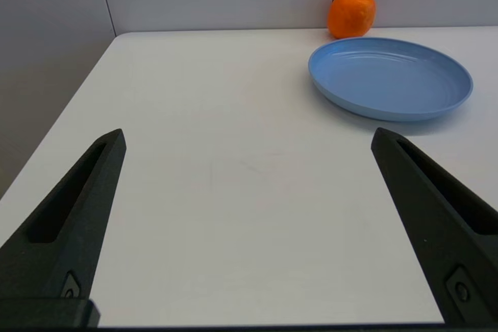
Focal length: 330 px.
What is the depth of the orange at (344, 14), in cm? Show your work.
Actual span: about 7.1 cm
Endpoints: (328, 14), (375, 14)
Span in the image = 375 - 328 = 47 px
Distance = focal length * actual span / span in the image = 330 * 7.1 / 47 = 49.9 cm
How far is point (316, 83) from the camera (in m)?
0.418
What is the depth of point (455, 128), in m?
0.375
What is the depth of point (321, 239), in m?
0.277
